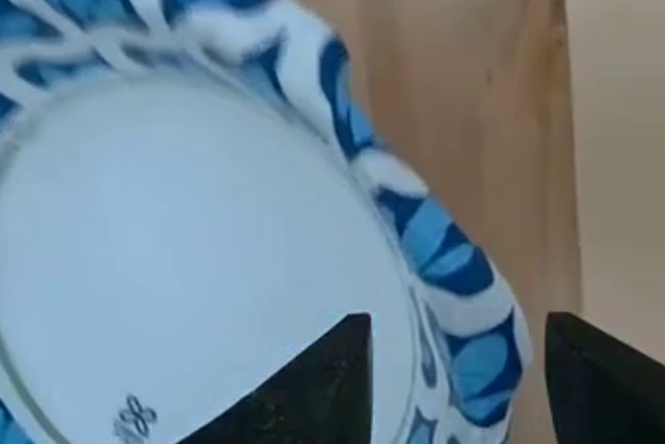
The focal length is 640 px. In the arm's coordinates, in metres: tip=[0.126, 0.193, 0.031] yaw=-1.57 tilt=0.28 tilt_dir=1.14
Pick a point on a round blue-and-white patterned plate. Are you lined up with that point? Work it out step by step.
Round blue-and-white patterned plate: at (135, 312)
Where the gripper would land: (466, 334)
Gap right in the picture ~ -0.099 m
Gap up in the picture ~ -0.021 m, after correcting for the viewing angle (in raw pixels, the point is above the landing spot)
Picture right, in the arm's axes = (cos(yaw), sin(yaw)) = (cos(-1.57), sin(-1.57)) = (0.001, -1.000)
Picture up, in the arm's axes = (-sin(yaw), cos(yaw)) = (1.000, 0.001)
Move = gap right * picture right + gap up * picture up = -0.099 * (0.001, -1.000) + (-0.021) * (1.000, 0.001) = (-0.021, 0.099) m
New position = tip + move = (0.126, 0.193) + (-0.021, 0.099) = (0.105, 0.292) m
Length of the move = sqrt((-0.021)**2 + 0.099**2) = 0.101 m
Lined up (within 0.02 m)? 0.101 >= 0.02, so no
